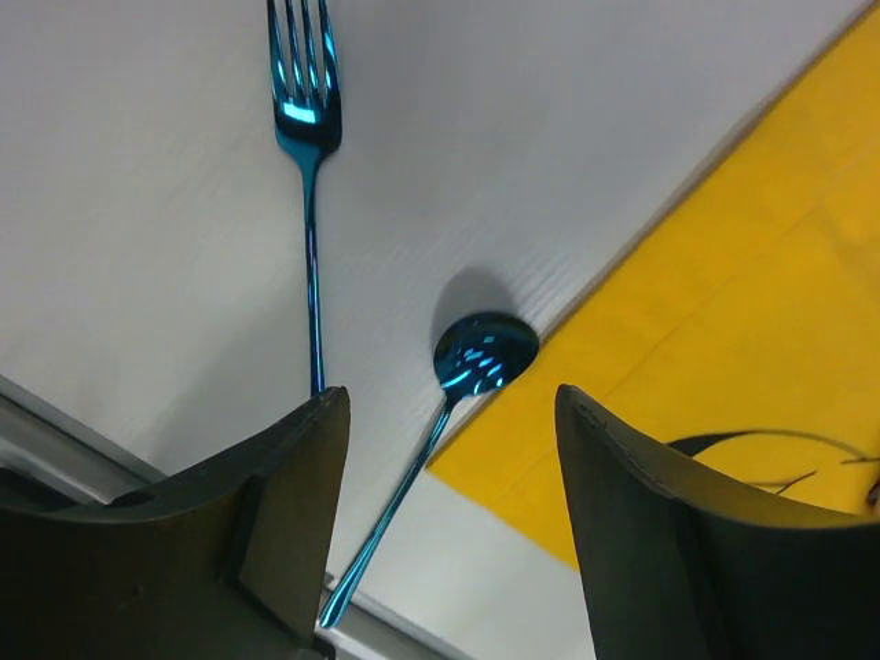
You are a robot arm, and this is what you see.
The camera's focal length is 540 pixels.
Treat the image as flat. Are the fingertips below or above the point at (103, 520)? above
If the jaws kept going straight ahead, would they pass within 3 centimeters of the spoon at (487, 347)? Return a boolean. false
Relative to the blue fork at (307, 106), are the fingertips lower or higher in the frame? lower
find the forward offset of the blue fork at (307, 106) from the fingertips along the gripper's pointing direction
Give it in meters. 0.098 meters
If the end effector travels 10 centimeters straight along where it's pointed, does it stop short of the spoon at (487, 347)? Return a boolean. false
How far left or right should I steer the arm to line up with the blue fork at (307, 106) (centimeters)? 5.1 centimeters to the left
